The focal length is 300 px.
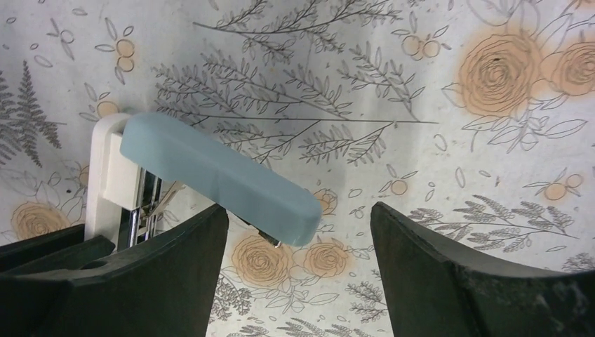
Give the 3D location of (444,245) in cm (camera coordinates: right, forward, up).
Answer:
(4.3, 8.9, -2.2)

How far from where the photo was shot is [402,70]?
158 millimetres

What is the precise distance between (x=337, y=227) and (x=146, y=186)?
11.0cm

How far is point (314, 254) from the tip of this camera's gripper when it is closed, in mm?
57

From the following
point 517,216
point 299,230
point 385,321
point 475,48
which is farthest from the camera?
point 385,321

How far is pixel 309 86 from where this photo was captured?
163mm

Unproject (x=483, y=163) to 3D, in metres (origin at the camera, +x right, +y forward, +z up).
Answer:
(0.103, 0.170, 0.005)

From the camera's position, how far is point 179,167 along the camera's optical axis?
13.8 cm

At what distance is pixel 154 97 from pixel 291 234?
0.359 feet

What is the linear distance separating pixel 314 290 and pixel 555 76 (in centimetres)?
18.3

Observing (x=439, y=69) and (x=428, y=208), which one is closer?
(x=439, y=69)

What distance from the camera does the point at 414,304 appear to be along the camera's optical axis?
9.4 cm

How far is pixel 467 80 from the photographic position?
157mm

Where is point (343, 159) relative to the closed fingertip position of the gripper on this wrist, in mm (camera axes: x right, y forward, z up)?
(25, 25, 26)

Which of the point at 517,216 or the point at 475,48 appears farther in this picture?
the point at 517,216

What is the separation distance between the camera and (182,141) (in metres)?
0.14

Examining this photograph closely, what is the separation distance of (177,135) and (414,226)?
4.29 inches

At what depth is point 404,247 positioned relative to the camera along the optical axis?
0.335ft

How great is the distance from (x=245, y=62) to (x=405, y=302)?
0.13 m

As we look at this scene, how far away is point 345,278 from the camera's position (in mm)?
199

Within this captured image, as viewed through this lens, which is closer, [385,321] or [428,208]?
[428,208]

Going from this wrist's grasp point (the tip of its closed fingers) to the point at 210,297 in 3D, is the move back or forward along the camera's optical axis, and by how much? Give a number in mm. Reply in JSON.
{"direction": "back", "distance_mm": 27}

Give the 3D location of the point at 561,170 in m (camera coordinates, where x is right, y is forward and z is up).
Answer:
(0.148, 0.169, 0.001)

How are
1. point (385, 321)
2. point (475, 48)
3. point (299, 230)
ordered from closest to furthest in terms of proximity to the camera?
point (299, 230)
point (475, 48)
point (385, 321)

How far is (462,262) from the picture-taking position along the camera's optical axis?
2.92 inches

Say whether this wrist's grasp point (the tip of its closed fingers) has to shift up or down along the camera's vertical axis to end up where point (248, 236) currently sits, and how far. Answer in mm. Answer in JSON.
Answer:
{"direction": "down", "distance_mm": 22}
